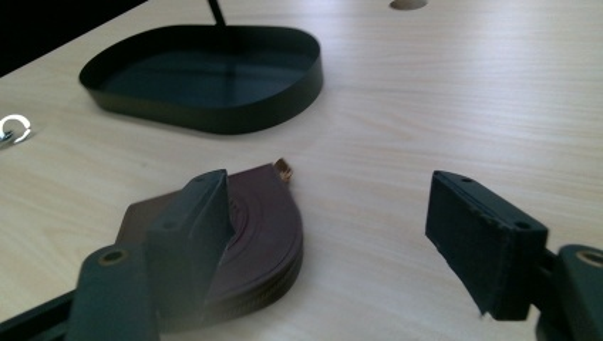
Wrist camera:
Operator: Estimate, in the real 3D scene, the distance from the surface at <266, 104> to the pouch located at <263, 219>. Answer in a sentence.
Robot: Between the surface at <266, 104> and the pouch located at <263, 219>, the distance is 117 mm.
Operator: How far is the surface at <252, 83> from me, looking through this camera? Answer in a sentence.
Robot: The distance from the camera to the surface at <252, 83> is 328 mm.
Operator: How far is the surface at <507, 294> from where the picture was taken? Answer in a sentence.
Robot: Relative to the camera, the surface at <507, 294> sits at a depth of 69 mm.
